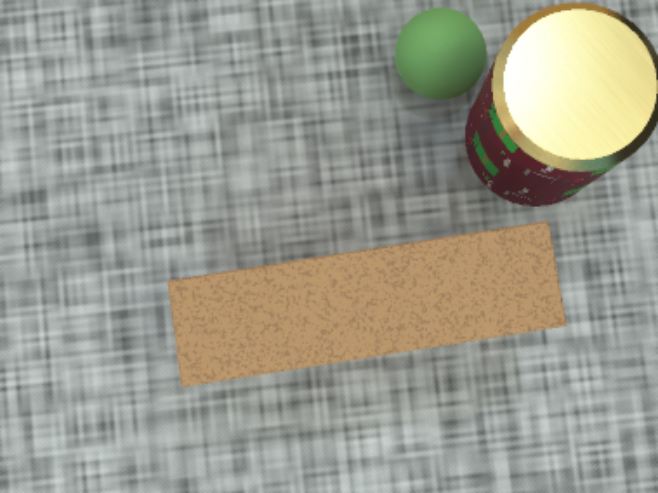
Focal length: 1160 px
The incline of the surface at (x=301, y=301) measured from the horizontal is 0°.
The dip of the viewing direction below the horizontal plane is 85°.
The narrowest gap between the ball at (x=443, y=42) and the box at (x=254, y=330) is 0.071 meters.
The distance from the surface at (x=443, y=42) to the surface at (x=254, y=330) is 0.165 meters.
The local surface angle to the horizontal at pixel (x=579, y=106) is 0°.
